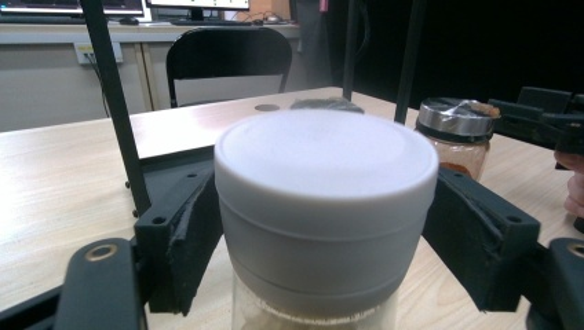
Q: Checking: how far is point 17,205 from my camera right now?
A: Point 17,205 sits about 13.1 in away.
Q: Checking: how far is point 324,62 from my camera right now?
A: Point 324,62 sits about 65.3 in away.
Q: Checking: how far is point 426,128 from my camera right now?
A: Point 426,128 sits about 9.1 in away.
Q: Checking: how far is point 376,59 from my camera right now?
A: Point 376,59 sits about 62.8 in away.
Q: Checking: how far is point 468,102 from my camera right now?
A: Point 468,102 sits about 9.4 in away.
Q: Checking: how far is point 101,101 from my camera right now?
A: Point 101,101 sits about 56.4 in away.
